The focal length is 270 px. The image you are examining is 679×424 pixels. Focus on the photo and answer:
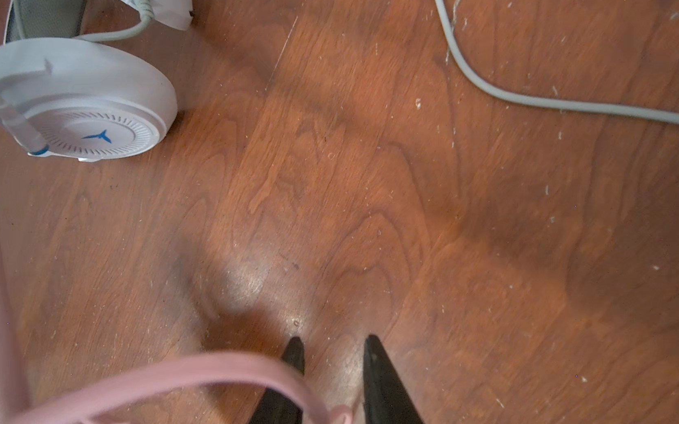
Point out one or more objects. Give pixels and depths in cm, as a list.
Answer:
- white headphones (84, 104): 15.2 cm

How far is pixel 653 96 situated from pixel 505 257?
0.094 meters

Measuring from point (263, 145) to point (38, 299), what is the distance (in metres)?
0.324

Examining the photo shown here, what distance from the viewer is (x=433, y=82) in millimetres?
158

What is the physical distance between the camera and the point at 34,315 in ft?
0.993

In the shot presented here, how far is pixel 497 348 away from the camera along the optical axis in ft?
0.501

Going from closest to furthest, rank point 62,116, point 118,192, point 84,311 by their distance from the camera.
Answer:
point 62,116
point 118,192
point 84,311

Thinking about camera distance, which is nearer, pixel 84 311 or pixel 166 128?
pixel 166 128

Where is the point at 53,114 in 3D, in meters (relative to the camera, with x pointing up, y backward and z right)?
(0.053, -0.150, -0.164)

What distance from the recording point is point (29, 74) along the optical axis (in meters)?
0.135

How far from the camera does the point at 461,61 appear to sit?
0.492ft

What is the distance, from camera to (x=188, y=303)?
225mm

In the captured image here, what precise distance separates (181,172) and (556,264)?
260mm

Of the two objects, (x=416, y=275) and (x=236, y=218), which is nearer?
(x=416, y=275)

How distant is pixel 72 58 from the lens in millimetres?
142

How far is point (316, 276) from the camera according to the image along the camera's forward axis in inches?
7.34

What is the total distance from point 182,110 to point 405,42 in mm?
182

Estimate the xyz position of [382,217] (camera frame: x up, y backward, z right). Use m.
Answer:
(-0.003, -0.171, 0.026)
